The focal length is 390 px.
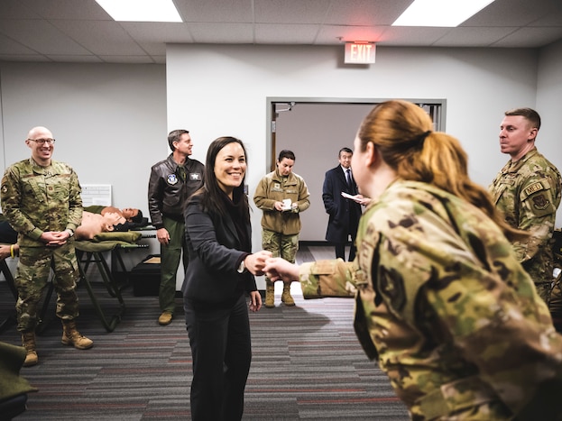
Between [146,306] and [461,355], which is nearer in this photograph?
[461,355]

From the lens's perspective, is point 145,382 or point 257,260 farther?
point 145,382

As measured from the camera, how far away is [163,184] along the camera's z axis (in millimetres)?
3474

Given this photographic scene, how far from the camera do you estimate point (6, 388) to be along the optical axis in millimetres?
1070

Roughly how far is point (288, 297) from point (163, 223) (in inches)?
56.3

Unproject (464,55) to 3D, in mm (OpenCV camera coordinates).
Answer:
(1938, -1643, 4196)

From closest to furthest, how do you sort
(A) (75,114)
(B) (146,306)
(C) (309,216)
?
(B) (146,306) < (A) (75,114) < (C) (309,216)

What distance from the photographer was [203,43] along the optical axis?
4061 millimetres

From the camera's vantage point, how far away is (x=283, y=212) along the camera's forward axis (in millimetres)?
3943

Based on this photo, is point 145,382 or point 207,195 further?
point 145,382

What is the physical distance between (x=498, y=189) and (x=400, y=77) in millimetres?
2291

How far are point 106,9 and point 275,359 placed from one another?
120 inches

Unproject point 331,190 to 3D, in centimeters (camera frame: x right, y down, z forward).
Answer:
(57, -22, 444)

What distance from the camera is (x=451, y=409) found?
29.3 inches

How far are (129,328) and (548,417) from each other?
126 inches

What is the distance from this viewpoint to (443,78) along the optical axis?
13.8 ft

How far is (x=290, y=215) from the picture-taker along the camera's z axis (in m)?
3.96

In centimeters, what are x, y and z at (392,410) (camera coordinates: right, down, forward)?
(60, 108, 213)

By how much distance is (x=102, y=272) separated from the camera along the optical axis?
3483mm

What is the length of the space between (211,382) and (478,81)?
414 cm

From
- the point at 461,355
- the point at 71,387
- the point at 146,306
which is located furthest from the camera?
the point at 146,306

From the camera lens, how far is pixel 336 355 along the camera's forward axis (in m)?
2.81

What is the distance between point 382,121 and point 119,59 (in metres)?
4.56
